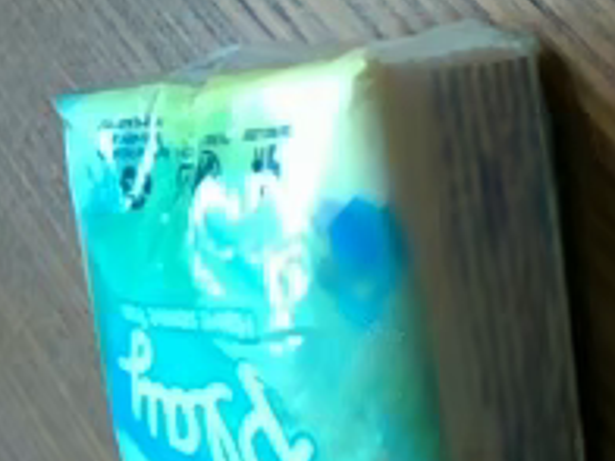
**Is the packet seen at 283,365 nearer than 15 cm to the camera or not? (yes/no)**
yes

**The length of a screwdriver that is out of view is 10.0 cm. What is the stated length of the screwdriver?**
10.0 cm

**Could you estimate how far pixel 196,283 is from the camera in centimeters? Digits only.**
9.3

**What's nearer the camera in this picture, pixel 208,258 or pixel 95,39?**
pixel 208,258

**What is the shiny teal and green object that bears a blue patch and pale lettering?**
It is a plastic-wrapped packet.

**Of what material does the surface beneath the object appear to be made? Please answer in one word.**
Wood

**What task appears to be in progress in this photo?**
Approaching or inspecting a packet.

